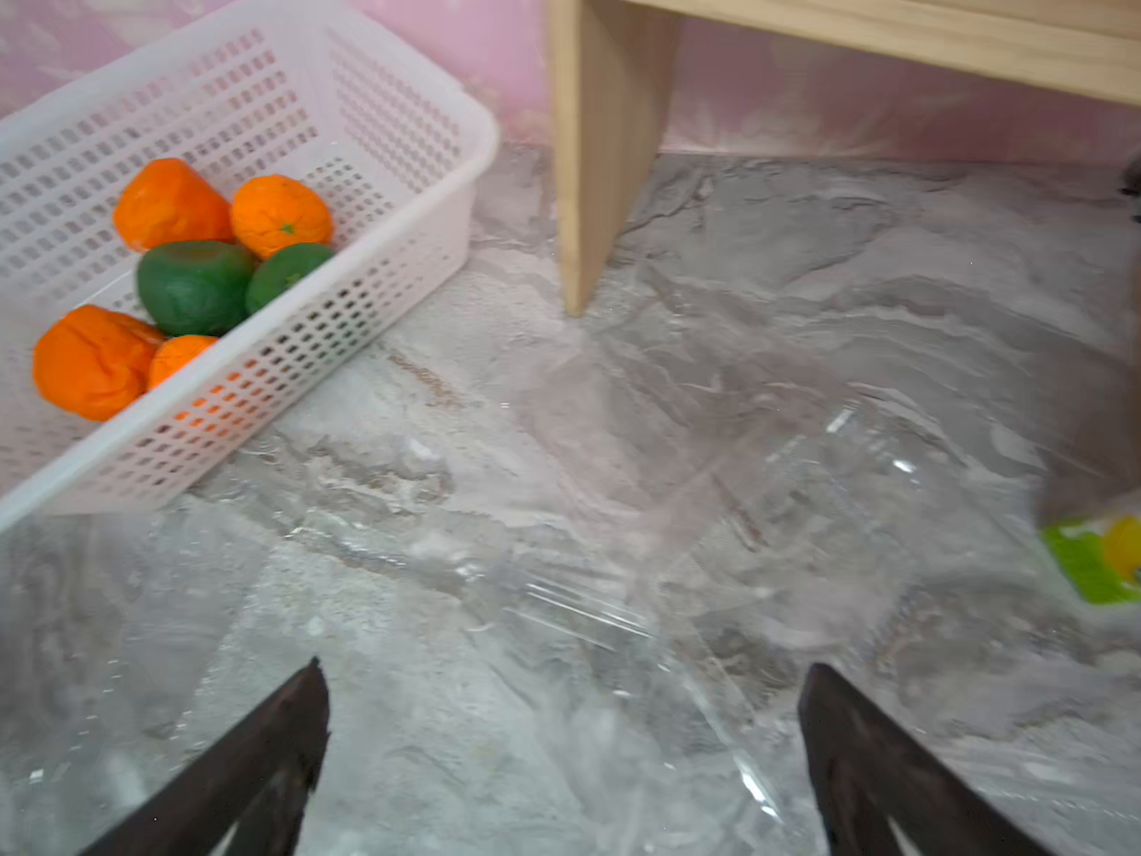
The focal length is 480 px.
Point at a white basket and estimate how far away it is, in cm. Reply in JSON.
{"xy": [282, 87], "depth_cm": 38.9}
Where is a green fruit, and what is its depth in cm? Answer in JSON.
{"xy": [192, 274], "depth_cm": 30.5}
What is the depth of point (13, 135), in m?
0.32
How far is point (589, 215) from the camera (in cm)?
29.6
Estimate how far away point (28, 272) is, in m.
0.35
